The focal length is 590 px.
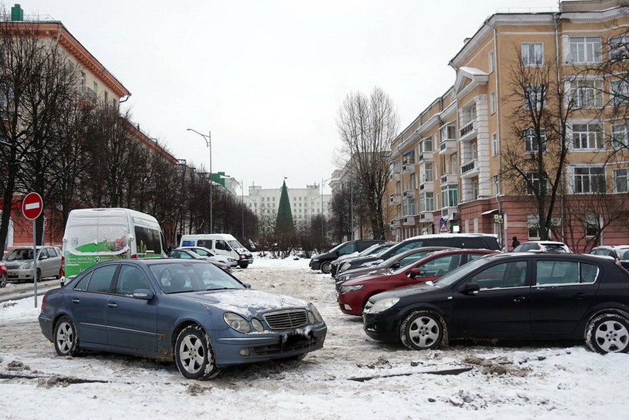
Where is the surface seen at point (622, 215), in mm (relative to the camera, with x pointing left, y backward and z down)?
(-19783, -38219, 337)

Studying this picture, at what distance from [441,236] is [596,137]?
30.9 m

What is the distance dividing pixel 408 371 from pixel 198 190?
63.5 m

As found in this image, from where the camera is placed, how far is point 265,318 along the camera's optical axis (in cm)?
726

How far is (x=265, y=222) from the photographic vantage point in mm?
77562

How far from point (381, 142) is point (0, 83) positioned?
3271cm

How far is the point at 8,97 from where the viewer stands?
28203 mm

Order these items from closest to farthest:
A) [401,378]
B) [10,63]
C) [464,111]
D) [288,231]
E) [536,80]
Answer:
[401,378] → [10,63] → [536,80] → [464,111] → [288,231]

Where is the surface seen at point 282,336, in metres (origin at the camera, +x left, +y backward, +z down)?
(0.39, -7.23, 1.54)

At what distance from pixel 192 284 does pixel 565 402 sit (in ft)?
16.1

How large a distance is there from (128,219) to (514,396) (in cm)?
1355

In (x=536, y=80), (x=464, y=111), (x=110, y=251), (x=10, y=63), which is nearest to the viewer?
(x=110, y=251)

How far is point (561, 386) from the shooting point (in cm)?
648

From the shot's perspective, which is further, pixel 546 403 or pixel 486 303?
pixel 486 303

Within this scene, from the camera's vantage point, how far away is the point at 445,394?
20.6 feet

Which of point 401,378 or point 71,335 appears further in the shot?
point 71,335

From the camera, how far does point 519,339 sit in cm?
886

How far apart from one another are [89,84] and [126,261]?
5027 cm

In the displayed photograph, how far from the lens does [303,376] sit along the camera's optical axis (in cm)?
723

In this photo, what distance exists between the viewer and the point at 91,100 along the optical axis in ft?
131

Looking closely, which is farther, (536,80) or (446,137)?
(446,137)

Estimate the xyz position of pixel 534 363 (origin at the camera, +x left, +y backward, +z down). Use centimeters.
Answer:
(-281, -760, 196)

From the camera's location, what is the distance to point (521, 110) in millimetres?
37812
